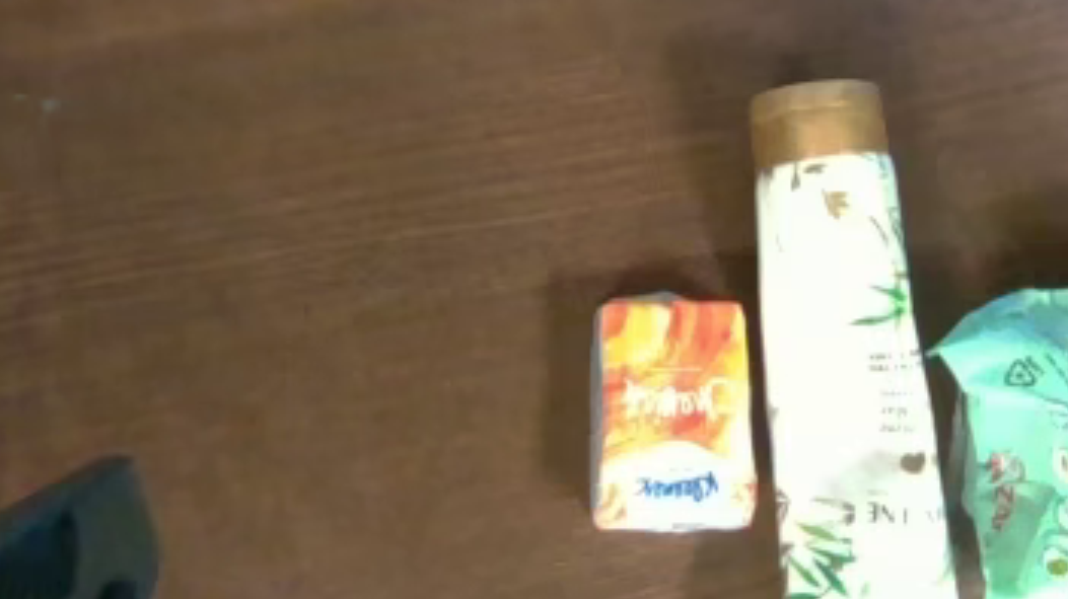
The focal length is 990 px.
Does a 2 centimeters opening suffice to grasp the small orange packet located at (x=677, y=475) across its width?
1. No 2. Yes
1
